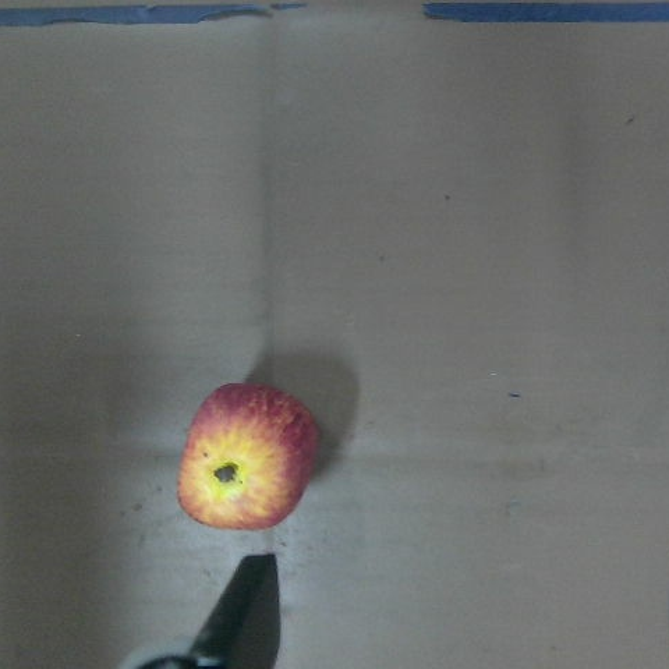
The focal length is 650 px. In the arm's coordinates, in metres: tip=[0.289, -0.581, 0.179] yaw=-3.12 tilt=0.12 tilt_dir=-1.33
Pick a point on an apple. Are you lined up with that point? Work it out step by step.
Apple: pixel (245, 467)
Spot straight below the gripper: (459, 448)
Offset right in the image ≈ -0.097 m
Offset up in the image ≈ 0.002 m
Image right, in the arm's axes = (cos(yaw), sin(yaw)) = (cos(-3.12), sin(-3.12)) = (-1.000, -0.022)
Image up, in the arm's axes = (-sin(yaw), cos(yaw)) = (0.022, -1.000)
Move = offset right × image right + offset up × image up = -0.097 × (-1.000, -0.022) + 0.002 × (0.022, -1.000) = (0.097, 0.000) m
New position = tip + move = (0.289, -0.581) + (0.097, 0.000) = (0.386, -0.581) m
Distance to move = √(0.097² + 0.000²) = 0.097 m
Lined up (within 0.02 m)? 0.097 ≥ 0.02, so no
